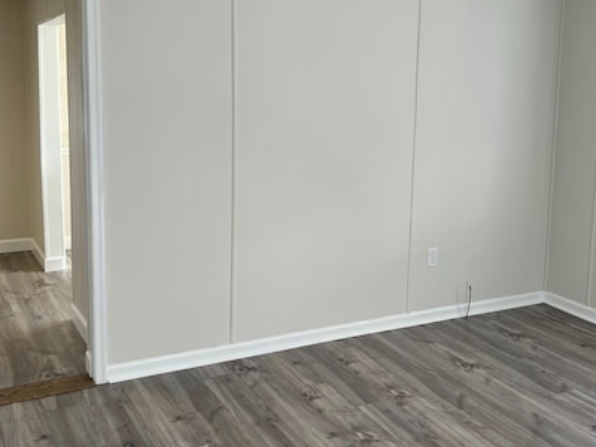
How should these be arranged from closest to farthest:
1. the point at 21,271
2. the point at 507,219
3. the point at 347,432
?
the point at 347,432 → the point at 507,219 → the point at 21,271

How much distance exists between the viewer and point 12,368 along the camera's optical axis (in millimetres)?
4053

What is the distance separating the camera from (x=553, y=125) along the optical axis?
495 cm

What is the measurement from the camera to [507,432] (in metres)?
3.40

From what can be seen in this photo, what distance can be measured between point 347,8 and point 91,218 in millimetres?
1852

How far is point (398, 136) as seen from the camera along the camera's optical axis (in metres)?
4.41

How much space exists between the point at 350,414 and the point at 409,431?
0.31 metres

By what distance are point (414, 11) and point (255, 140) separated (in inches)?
51.6

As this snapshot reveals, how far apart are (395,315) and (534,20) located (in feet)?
7.22

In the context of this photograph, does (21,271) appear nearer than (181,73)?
No

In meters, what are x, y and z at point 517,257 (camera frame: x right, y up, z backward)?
(1.56, -0.24, -5.05)

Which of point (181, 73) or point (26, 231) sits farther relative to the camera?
point (26, 231)

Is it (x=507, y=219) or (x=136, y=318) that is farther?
(x=507, y=219)

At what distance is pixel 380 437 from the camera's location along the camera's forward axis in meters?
3.36

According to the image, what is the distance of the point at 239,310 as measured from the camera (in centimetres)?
415

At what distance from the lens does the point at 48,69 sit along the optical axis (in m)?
5.69

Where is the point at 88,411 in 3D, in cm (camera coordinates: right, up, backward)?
(-100, -90, -356)

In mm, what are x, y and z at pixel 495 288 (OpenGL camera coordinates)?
(1392, -455, -5026)

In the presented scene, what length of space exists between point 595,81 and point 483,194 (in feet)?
3.44

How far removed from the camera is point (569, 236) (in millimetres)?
4953

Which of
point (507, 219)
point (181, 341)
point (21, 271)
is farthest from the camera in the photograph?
point (21, 271)

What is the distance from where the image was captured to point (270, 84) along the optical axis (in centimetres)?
394

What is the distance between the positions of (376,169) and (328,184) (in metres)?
0.34
